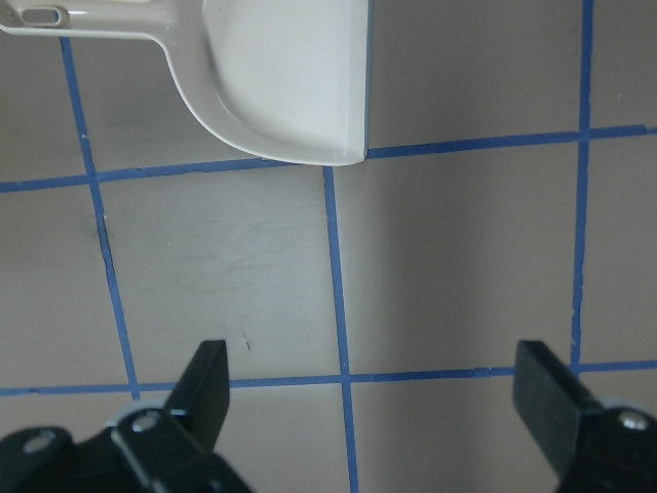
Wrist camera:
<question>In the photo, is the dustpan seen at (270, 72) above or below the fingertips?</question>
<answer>above</answer>
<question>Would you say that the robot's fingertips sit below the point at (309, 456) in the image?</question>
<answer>no</answer>
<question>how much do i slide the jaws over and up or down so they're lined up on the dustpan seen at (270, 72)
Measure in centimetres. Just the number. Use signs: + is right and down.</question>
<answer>[-8.0, -13.5]</answer>
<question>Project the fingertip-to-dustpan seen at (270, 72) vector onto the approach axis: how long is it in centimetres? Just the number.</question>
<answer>31.8</answer>
